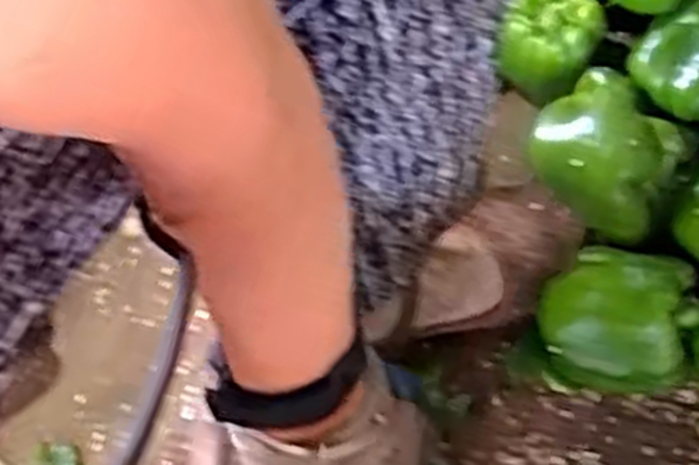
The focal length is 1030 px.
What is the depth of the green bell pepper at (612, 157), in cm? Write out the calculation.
Edge pixels: (540, 109), (663, 222)
Physical size ≈ 10.2 cm
Apparent size = sqrt((663 - 540)^2 + (222 - 109)^2) = 167 px
Depth = focal length * physical size / apparent size = 1030 * 10.2 / 167 = 62.9 cm
